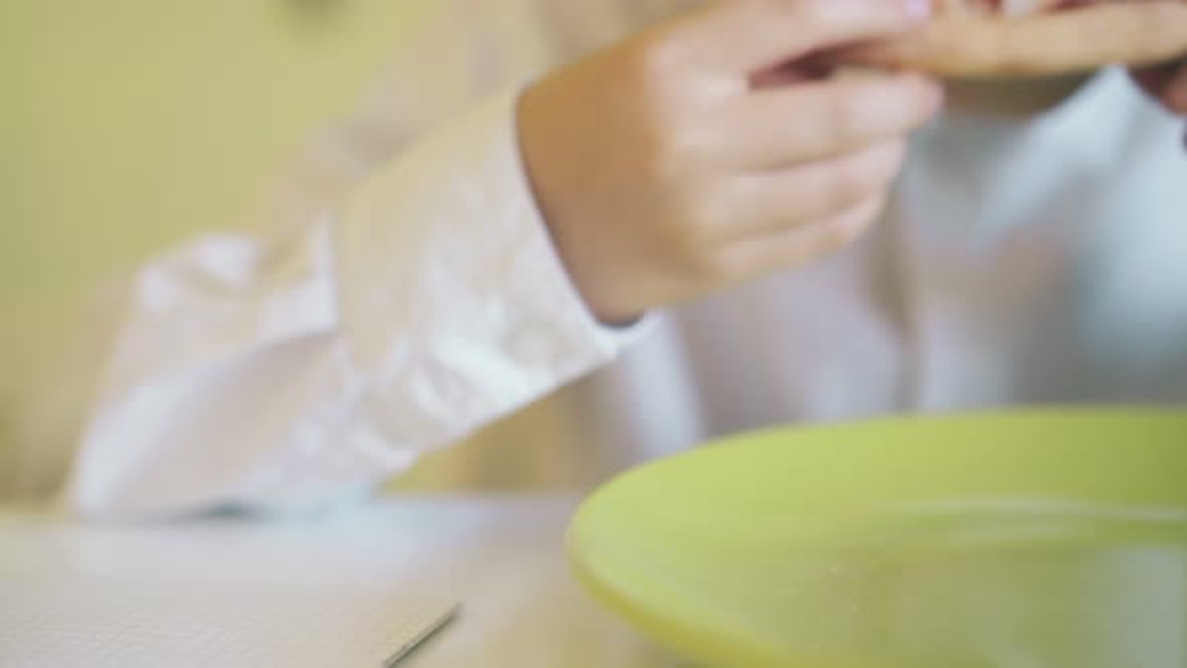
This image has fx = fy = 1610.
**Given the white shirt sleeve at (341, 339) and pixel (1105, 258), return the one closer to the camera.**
the white shirt sleeve at (341, 339)

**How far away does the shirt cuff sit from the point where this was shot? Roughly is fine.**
448 mm

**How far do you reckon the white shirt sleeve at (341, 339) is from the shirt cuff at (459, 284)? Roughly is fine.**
41 mm

